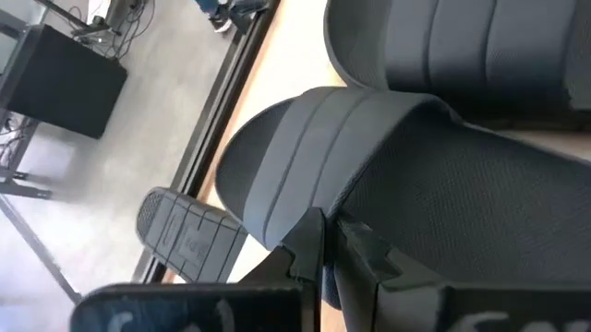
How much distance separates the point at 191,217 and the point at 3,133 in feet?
9.477

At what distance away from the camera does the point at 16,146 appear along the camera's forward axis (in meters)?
2.283

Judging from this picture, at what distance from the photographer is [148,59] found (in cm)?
227.3

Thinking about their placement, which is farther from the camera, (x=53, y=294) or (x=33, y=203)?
(x=33, y=203)

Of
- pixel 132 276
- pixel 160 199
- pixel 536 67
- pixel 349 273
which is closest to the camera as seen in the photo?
pixel 349 273

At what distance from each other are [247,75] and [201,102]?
1505mm

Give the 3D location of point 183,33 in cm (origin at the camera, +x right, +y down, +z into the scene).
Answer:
(-82.8, -97.7, 214.1)

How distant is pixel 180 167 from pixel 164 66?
85.9cm

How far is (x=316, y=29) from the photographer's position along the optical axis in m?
0.411

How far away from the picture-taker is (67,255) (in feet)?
6.878

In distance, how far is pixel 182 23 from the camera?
218.1 centimetres

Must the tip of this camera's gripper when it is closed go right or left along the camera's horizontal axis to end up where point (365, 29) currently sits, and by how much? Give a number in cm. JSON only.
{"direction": "right", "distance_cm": 2.8}

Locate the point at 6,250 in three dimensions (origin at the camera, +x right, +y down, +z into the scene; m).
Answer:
(-2.483, 0.696, 2.527)

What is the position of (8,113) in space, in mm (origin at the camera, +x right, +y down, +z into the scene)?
(-2050, -390, 2098)

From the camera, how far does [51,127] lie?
2739mm

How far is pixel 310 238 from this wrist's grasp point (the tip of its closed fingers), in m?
0.031

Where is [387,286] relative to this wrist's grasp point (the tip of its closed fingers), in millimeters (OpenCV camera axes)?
(6, 3, -54)

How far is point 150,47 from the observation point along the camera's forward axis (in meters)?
2.315

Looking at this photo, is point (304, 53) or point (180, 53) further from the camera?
point (180, 53)

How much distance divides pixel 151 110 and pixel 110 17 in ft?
3.935

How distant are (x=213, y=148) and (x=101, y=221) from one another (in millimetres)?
2030

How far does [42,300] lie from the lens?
2101 millimetres

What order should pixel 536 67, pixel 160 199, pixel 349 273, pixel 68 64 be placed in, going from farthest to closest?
1. pixel 68 64
2. pixel 160 199
3. pixel 536 67
4. pixel 349 273

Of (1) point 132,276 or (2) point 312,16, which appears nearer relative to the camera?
(2) point 312,16

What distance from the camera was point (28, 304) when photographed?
216.6cm

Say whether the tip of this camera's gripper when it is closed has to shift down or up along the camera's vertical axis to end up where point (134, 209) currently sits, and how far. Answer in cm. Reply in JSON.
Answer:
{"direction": "down", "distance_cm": 23.9}
